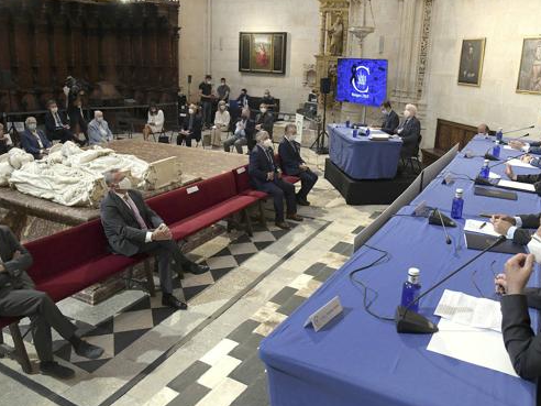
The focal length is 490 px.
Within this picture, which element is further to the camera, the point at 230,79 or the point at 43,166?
the point at 230,79

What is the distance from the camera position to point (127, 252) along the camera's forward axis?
4.81 metres

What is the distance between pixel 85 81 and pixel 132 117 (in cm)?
163

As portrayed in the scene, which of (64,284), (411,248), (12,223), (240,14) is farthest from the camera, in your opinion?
(240,14)

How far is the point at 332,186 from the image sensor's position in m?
9.56

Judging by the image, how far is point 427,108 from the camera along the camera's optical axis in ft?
38.7

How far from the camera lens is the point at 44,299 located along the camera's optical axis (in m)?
3.80

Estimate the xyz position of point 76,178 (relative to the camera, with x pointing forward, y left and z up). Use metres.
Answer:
(6.09, 2.37, 0.30)

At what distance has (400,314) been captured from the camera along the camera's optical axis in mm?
2477

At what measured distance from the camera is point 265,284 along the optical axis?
544cm

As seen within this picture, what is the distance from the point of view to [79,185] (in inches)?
234

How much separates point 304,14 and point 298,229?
33.2ft

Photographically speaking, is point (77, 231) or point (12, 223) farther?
point (12, 223)

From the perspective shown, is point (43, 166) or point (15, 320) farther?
point (43, 166)

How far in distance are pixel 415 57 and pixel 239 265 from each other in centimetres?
801

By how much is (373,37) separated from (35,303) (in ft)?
35.2

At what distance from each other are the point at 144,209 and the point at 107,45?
466 inches

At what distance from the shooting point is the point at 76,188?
5914 mm

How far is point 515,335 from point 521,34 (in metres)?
8.87

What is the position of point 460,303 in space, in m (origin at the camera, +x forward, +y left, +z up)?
(2.66, -1.03, -0.54)

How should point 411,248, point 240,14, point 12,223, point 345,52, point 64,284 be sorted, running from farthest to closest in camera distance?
point 240,14
point 345,52
point 12,223
point 64,284
point 411,248

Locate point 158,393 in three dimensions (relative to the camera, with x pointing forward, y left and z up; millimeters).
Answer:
(3660, 821, -1401)

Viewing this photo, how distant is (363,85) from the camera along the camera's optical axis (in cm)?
1155
